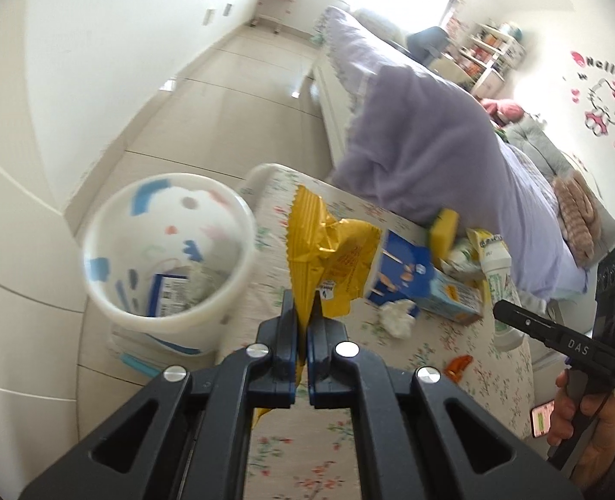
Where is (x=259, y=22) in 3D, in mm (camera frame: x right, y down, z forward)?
(-491, -2380, 1993)

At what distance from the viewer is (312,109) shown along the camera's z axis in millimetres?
1207

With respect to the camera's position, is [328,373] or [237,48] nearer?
[328,373]

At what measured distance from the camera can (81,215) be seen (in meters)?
0.445

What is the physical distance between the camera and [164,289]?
34.5cm

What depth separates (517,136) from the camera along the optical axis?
5.461 ft

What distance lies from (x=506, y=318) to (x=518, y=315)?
1.1cm

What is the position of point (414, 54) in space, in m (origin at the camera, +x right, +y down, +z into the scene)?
(0.925, -1.635, 1.660)

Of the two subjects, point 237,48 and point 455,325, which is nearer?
point 455,325

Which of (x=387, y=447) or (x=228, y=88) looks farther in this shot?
(x=228, y=88)

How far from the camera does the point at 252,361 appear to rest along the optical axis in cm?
7.4

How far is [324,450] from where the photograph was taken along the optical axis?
178 mm

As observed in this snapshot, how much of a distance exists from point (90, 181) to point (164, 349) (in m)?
0.449

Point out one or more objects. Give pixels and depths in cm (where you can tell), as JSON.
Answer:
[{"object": "yellow wrapper", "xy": [324, 250]}, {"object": "crumpled tissue", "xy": [396, 318], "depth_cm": 26.5}, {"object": "white bin", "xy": [166, 258], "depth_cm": 36.0}, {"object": "purple blanket", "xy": [424, 142], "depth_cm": 34.6}]

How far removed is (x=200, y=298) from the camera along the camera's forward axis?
33.5 cm

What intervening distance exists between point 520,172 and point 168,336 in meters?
0.971

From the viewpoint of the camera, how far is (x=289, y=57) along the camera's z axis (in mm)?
1628

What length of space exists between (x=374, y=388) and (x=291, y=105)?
4.277 feet
